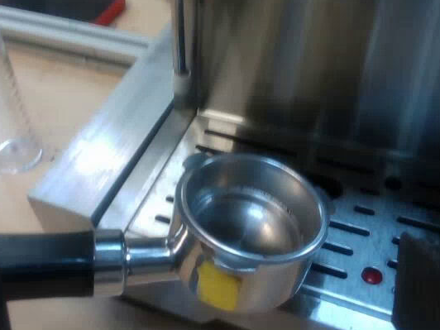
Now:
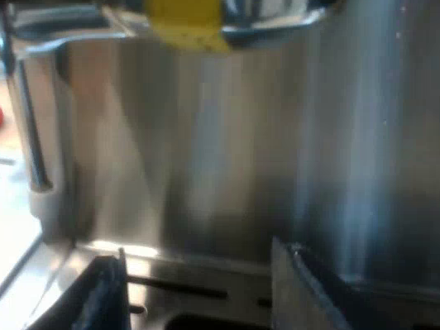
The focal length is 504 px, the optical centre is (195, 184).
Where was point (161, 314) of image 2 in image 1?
hidden
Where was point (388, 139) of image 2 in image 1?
[416, 59]
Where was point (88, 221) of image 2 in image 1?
[205, 97]
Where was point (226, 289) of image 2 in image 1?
[294, 150]
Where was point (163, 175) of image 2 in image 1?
[261, 71]
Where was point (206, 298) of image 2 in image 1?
[281, 155]
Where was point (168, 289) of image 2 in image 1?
[256, 147]
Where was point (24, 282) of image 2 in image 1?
[163, 134]
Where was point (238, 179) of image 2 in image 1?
[312, 77]
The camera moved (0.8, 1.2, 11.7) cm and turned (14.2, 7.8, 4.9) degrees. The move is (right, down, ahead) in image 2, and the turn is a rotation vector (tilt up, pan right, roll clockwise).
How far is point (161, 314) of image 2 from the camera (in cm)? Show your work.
In image 1: hidden, so can't triangulate
Depth by eye ~ 21.0 cm
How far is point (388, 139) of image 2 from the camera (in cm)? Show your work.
In image 1: (416, 59)
Lens distortion: small
With the camera's turn undone = (416, 59) rotated by (-14.2, -7.8, -4.9) degrees = (327, 175)
Shift in x = 327 - 388 = -61 px
Pixels from centre = 327 - 195 = 132 px
Depth = (focal length * move right - pixels from centre * move ahead) / shift = (504 * 0.8 - 132 * 11.7) / (-61) = (403.2 - 1544.4) / (-61) = -1141.2 / (-61) = 18.7 cm
